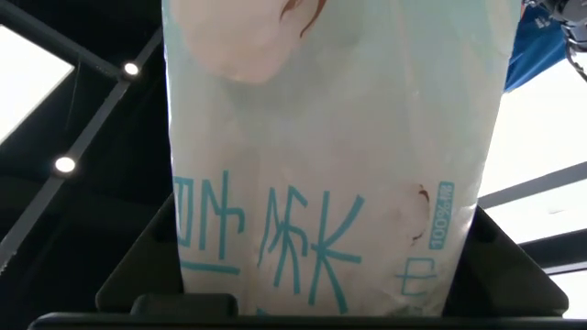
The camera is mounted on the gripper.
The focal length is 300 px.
what depth is the point at (151, 51) at
Round it. Tell me briefly. The camera is separated from the point at (151, 51) by 3.4 m.
